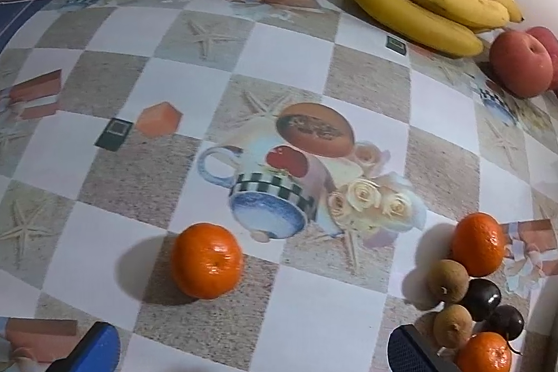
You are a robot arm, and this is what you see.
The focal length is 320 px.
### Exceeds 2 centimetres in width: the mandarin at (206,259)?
Yes

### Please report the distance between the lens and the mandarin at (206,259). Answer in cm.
14.8 centimetres

